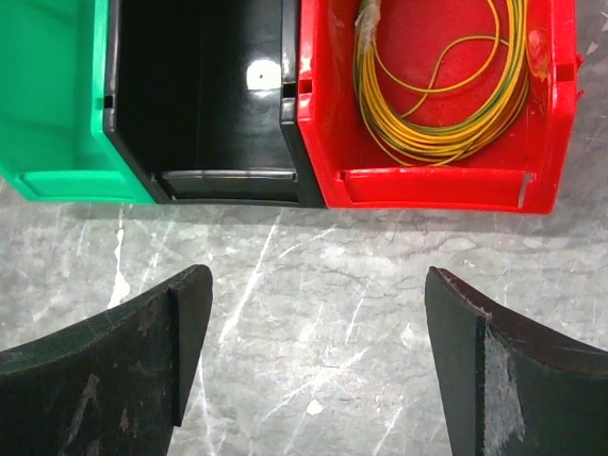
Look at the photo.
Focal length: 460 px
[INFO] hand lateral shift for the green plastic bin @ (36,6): Left by 213 millimeters
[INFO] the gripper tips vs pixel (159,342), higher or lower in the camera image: Higher
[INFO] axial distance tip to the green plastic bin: 252 millimeters
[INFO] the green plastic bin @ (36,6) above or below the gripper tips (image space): Above
